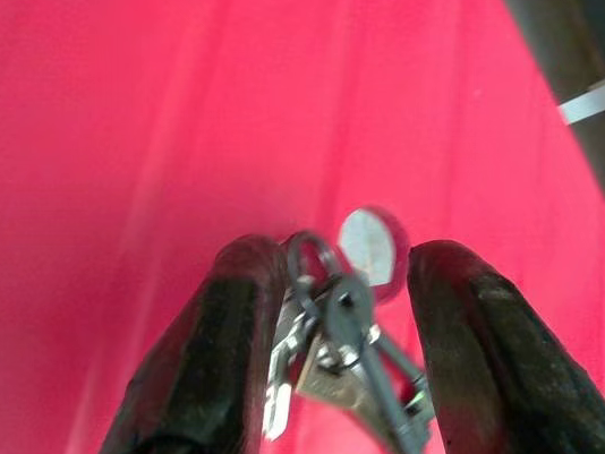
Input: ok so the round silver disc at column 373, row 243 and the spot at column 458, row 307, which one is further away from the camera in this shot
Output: The round silver disc at column 373, row 243.
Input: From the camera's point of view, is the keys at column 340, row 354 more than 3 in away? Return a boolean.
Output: True
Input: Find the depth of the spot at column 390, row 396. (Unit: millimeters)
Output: 127 mm.
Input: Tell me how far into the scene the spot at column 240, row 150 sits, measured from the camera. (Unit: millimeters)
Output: 128 mm.
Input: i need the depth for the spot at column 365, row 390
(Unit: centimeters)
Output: 12.5 cm.
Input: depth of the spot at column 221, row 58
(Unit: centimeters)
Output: 13.0 cm.
